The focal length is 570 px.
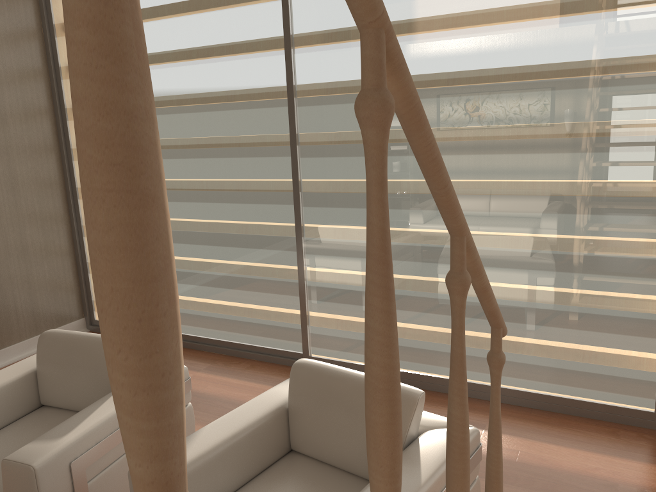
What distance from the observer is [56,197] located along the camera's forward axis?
183 inches

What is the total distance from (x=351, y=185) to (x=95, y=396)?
1.86m

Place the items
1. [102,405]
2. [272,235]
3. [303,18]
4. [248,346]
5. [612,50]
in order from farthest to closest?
[248,346] > [272,235] > [303,18] > [612,50] > [102,405]

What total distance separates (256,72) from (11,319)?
2.68 m

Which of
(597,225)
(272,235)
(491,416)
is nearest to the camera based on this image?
(491,416)

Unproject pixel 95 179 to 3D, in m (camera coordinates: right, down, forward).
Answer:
(-0.14, -0.04, 0.34)

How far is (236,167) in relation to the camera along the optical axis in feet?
12.9

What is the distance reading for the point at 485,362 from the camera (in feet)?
11.1

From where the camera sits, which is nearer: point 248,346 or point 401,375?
point 401,375

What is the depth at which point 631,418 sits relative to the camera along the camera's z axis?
3.07 metres

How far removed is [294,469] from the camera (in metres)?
2.16

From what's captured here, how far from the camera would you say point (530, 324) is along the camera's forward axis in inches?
127

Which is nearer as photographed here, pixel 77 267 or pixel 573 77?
pixel 573 77

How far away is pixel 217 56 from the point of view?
3.82 meters

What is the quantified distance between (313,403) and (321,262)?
64.0 inches

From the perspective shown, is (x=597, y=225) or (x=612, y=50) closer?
(x=612, y=50)

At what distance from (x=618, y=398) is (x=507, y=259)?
3.12 ft

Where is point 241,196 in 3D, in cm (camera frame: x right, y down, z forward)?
(-61, -34, 397)

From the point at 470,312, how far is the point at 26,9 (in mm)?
3961

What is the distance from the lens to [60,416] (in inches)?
105

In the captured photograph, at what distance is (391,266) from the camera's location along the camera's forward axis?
0.75 metres

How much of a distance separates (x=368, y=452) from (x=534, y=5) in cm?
274

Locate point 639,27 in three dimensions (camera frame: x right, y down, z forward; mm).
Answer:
(1475, -1032, 2689)
